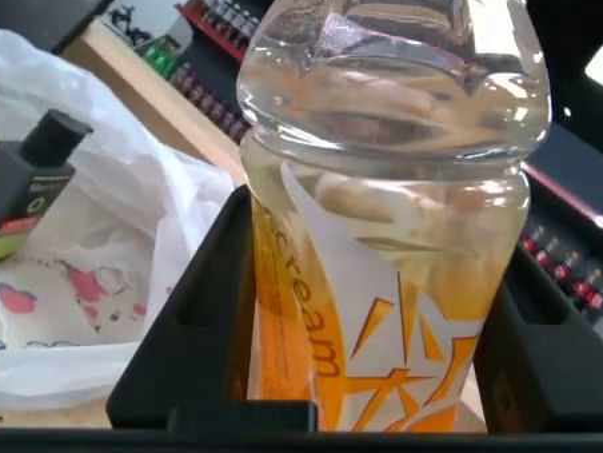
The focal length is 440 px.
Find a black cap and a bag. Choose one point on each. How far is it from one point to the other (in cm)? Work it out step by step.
Black cap: at (48, 146), depth: about 30.0 cm
Bag: at (24, 326), depth: about 30.2 cm
Gap in the image plane: about 12.5 cm
Depth gap = 30.2 - 30.0 = 0.2 cm
Straight-line distance = sqrt(gap in the image plane^2 + depth gap^2) = sqrt(12.5^2 + 0.2^2) = 12.5 cm
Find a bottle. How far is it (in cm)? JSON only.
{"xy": [22, 177], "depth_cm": 29.0}
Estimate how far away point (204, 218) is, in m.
0.312
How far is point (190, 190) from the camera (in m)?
0.309
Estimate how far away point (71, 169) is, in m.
0.328
